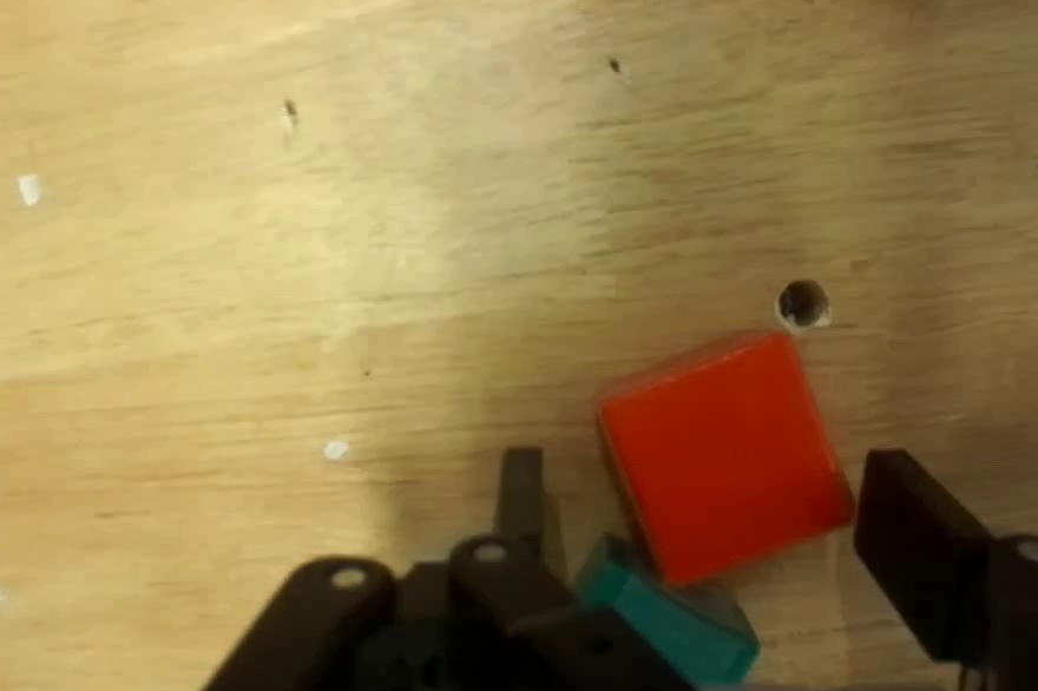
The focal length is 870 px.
The span of the flat-faced red block at (727, 466) from edge to edge is 1.3 inches.
The distance from the flat-faced red block at (727, 466) to the green block at (690, 619) is 1.3 inches.
